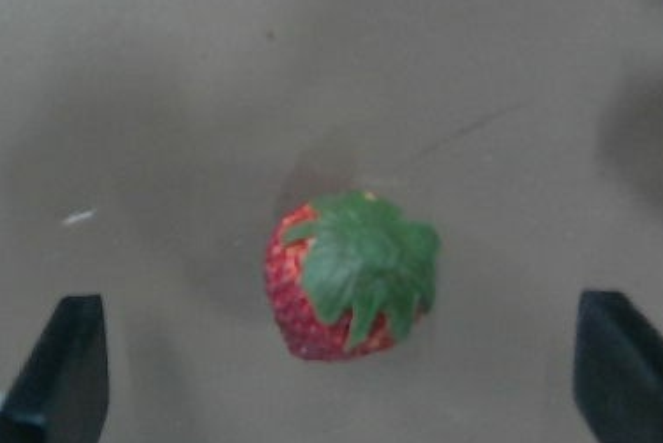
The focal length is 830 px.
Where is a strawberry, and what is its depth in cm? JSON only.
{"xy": [350, 267], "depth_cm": 14.0}
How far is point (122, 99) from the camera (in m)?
0.149
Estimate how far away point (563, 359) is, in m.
0.186
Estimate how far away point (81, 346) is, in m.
0.132
